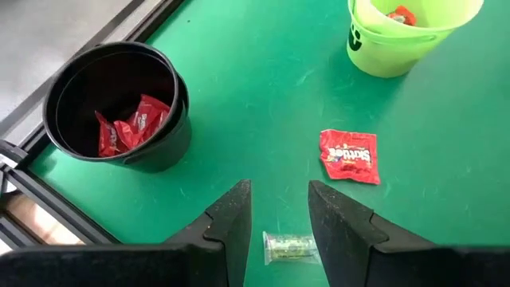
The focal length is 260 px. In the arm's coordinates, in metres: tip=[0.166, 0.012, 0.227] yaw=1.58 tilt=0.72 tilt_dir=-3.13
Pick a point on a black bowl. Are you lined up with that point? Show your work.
Black bowl: at (159, 136)
Going straight down, the gripper lands at: (266, 227)
Error right in the picture ≈ -0.113 m
Error up in the picture ≈ 0.083 m
Picture right, in the arm's axes = (cos(yaw), sin(yaw)) = (cos(1.58), sin(1.58)) = (-0.009, 1.000)
Picture up, in the arm's axes = (-sin(yaw), cos(yaw)) = (-1.000, -0.009)
Move = error right × picture right + error up × picture up = -0.113 × (-0.009, 1.000) + 0.083 × (-1.000, -0.009) = (-0.082, -0.114) m
Goal = tip + move = (0.166, 0.012) + (-0.082, -0.114) = (0.084, -0.102) m
Distance to move = √((-0.082)² + (-0.114)²) = 0.140 m
Lined up (within 0.02 m)? 0.140 ≥ 0.02, so no
